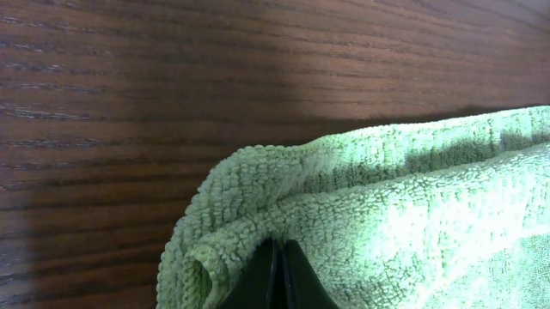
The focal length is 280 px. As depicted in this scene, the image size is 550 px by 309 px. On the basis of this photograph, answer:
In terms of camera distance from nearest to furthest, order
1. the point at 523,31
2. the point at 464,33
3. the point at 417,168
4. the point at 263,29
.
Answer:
1. the point at 263,29
2. the point at 417,168
3. the point at 464,33
4. the point at 523,31

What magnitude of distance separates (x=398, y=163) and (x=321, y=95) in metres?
0.048

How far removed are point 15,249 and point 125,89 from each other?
0.161 ft

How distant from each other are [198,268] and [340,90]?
0.086 m

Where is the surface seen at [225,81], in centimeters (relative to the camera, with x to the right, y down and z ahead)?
(-1.7, -2.5, 9.5)

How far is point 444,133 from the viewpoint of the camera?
0.139 meters

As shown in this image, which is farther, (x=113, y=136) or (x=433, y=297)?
(x=433, y=297)

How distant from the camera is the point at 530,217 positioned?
0.152 m

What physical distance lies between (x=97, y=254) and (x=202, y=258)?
2.9 cm

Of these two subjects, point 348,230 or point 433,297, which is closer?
point 348,230

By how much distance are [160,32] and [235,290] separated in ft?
0.252

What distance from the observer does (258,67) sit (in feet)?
0.329

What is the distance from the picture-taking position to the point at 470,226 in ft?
0.446

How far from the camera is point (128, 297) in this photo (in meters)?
0.080

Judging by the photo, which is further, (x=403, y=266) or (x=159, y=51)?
(x=403, y=266)

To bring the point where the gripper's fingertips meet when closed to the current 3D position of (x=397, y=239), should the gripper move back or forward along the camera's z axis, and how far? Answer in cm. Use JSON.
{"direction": "forward", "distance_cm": 2.1}

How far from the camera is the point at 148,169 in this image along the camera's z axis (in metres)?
0.083

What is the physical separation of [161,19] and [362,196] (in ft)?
0.306

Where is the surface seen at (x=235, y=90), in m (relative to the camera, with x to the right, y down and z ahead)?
(-0.014, -0.022, 0.096)

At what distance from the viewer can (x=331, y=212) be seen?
10.2cm

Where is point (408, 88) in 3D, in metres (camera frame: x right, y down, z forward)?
(0.064, -0.032, 0.136)

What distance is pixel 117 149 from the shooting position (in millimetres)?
80

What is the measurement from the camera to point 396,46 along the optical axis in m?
0.133

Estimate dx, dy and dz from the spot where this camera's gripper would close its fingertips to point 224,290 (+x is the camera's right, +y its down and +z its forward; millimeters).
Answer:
(-14, 6, -13)

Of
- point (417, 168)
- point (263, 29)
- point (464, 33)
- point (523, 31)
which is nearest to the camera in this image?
point (263, 29)

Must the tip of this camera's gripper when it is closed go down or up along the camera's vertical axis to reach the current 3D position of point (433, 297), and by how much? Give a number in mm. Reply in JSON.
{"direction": "down", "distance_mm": 34}

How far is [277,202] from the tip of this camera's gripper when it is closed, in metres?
0.017
